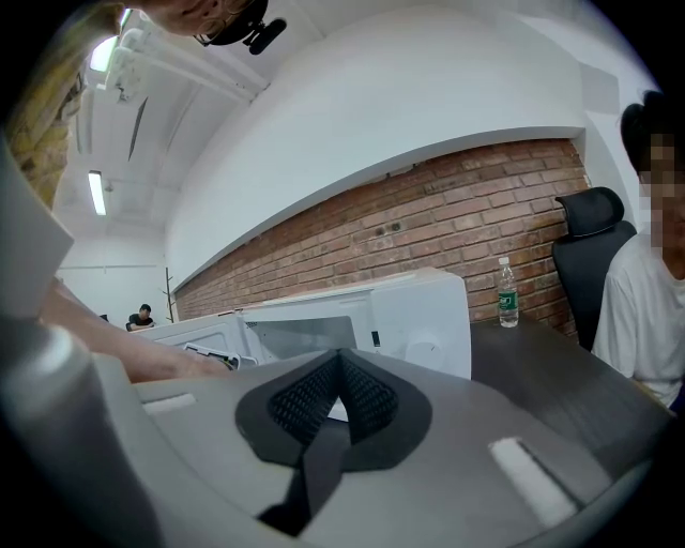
Query: Give the depth of the point at 493,280 relative to the camera. Tell me briefly.
Result: Its depth is about 49 cm.
Query: Give the depth of the point at 227,346 relative to the camera. Tell me briefly.
Result: Its depth is about 30 cm.
Query: Give the depth of the point at 334,283 relative to the camera. Tell me briefly.
Result: Its depth is about 79 cm.
Query: Give the depth of the point at 370,135 relative to the camera. Tell me briefly.
Result: Its depth is about 54 cm.
Query: Give the depth of the point at 405,381 relative to the camera. Tell me briefly.
Result: Its depth is about 7 cm.
Query: Give the depth of the point at 300,280 relative to the camera. Tell me briefly.
Result: Its depth is about 88 cm.
